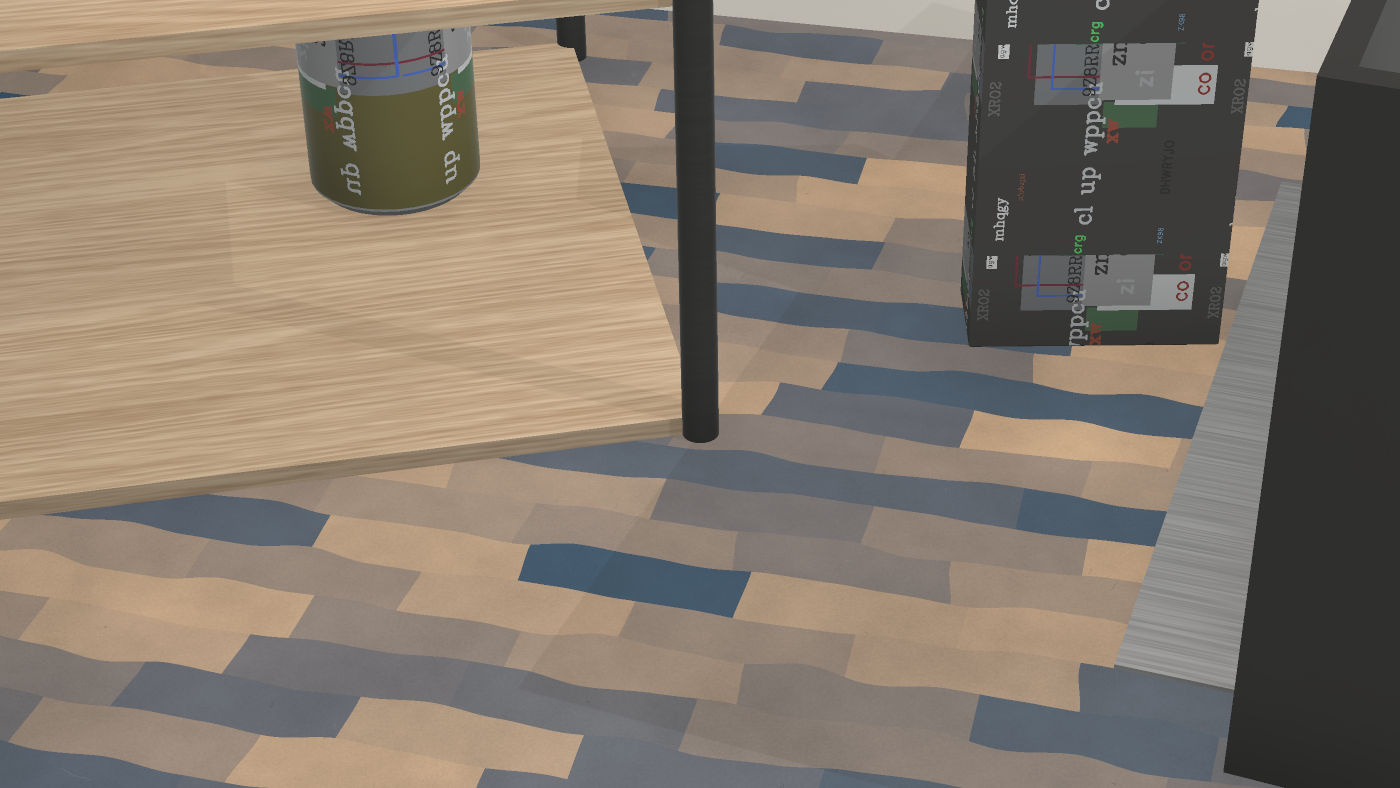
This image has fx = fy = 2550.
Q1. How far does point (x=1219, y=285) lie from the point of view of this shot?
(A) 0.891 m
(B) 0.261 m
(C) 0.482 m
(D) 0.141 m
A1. A

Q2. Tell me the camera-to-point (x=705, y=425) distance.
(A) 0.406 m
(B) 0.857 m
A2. B

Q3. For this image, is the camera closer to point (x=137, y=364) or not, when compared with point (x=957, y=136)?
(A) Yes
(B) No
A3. A

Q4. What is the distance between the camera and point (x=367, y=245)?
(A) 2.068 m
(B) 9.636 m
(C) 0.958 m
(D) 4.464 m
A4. C

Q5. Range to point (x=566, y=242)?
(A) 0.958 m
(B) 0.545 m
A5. A

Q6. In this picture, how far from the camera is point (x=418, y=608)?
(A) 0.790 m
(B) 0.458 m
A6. A

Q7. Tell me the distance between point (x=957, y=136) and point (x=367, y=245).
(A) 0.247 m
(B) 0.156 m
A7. A

